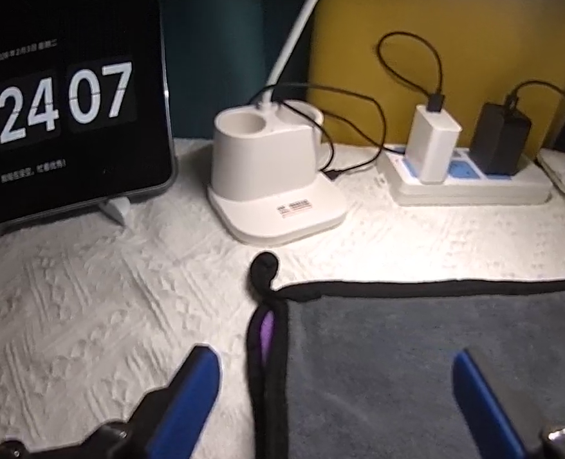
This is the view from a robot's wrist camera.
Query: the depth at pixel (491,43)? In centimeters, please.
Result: 31.1
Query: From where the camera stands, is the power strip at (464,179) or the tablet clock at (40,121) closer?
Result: tablet clock
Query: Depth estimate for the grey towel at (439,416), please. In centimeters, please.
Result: 18.7
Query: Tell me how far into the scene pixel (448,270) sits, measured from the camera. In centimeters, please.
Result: 28.8
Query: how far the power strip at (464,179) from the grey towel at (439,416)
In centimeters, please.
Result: 24.3
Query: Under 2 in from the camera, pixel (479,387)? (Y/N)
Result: N
